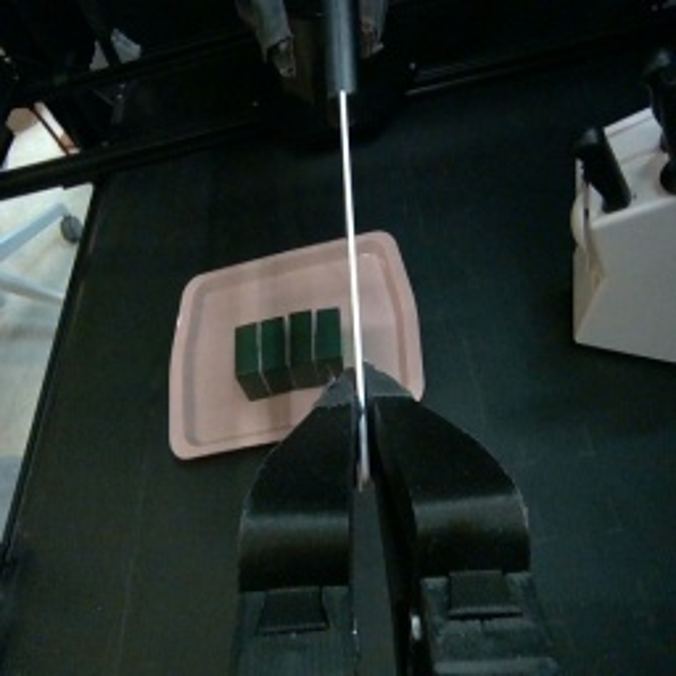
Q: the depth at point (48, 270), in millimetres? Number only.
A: 1523
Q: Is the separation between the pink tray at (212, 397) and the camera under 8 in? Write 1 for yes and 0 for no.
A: 0
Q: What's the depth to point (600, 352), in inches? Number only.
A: 13.5
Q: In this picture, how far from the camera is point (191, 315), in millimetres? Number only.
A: 411
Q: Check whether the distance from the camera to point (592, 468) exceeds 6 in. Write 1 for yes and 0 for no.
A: 1
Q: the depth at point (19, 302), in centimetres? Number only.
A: 147.0
